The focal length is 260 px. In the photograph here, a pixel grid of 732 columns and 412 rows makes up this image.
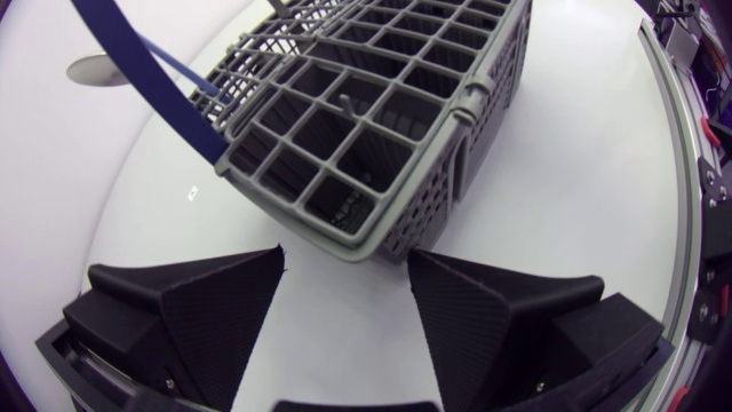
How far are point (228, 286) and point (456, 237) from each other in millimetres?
148

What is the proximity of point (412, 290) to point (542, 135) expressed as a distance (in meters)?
0.170

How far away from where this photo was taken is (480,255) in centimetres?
15.6

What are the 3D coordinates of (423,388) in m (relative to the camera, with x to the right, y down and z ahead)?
(0.046, 0.135, 0.130)

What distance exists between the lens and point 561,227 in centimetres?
14.1

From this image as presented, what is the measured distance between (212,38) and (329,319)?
69.6 cm

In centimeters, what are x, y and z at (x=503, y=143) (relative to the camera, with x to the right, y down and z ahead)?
(11.8, -3.4, 18.1)

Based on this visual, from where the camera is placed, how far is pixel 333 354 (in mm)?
159

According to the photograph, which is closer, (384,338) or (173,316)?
(173,316)

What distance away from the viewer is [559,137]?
16.5 cm

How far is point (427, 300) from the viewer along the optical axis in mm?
86

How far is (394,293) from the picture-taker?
16.5cm

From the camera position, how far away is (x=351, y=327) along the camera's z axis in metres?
0.164

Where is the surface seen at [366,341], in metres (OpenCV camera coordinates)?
(0.008, 0.107, 0.156)

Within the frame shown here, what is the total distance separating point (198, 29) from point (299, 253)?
0.636 meters

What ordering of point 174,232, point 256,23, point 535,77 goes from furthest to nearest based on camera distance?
point 256,23, point 174,232, point 535,77

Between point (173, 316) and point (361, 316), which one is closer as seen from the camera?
point (173, 316)

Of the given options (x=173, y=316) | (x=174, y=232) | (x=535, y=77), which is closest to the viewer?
(x=173, y=316)

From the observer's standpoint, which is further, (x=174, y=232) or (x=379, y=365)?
(x=174, y=232)

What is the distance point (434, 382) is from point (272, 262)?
134 mm

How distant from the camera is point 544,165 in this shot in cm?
16.3

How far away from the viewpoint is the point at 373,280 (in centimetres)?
17.3

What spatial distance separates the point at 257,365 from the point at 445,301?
0.610 ft
